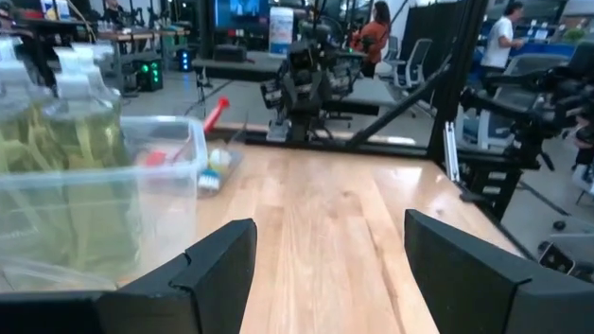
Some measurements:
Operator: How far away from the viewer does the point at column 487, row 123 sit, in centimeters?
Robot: Looks like 217.5 centimeters.
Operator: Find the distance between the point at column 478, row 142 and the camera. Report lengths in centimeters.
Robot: About 222.9 centimeters from the camera.
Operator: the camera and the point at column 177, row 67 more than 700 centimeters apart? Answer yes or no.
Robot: no
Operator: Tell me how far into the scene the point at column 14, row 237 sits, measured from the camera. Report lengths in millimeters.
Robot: Approximately 300 millimeters.
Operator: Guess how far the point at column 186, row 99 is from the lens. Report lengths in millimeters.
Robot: 4276 millimeters, roughly.
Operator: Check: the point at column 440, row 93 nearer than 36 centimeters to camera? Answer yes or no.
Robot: no
